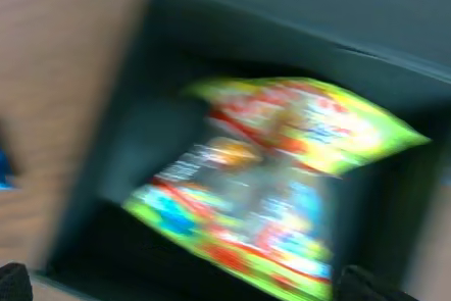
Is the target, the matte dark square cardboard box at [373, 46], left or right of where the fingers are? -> Right.
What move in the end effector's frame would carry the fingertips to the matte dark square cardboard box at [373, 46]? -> Right 104 mm, up 52 mm, forward 114 mm.
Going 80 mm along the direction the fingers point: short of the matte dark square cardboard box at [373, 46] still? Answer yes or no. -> Yes.
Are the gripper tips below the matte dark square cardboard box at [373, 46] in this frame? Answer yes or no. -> Yes.
